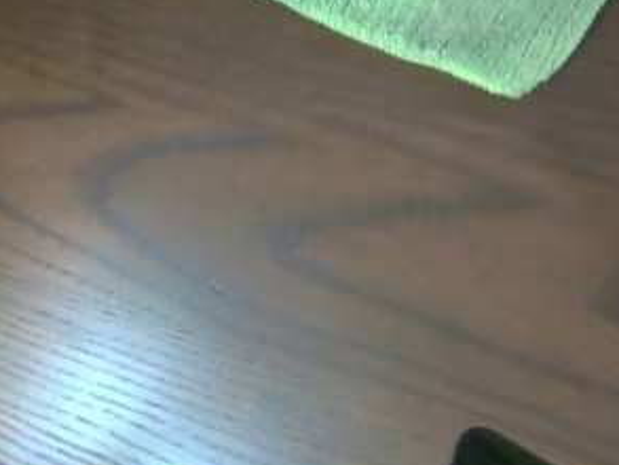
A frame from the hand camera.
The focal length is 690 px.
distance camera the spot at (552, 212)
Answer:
30.7 cm.
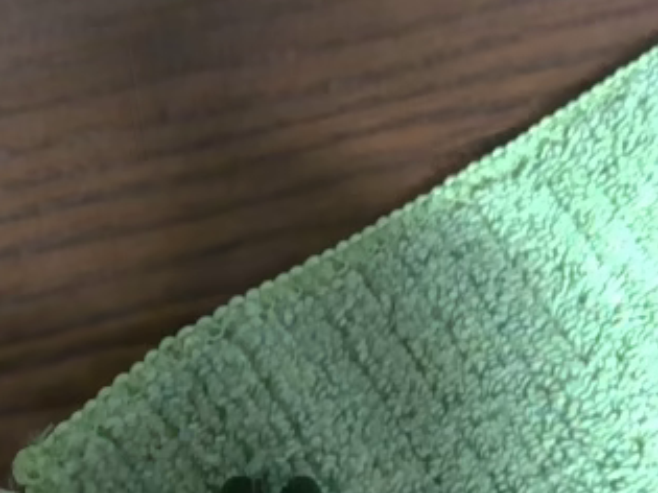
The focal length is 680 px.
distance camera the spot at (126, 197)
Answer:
10.7 cm.
